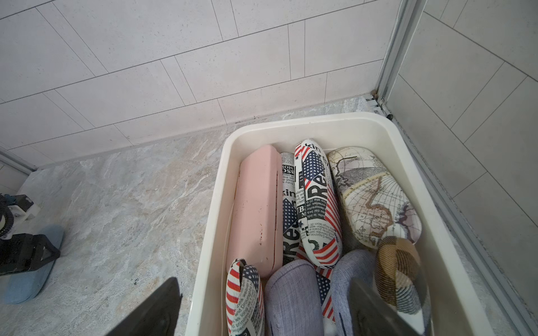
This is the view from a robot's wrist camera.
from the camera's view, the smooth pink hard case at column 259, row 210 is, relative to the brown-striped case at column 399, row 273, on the left.
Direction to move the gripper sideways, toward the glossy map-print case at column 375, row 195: right.
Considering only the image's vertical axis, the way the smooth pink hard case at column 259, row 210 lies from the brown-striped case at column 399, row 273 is up.
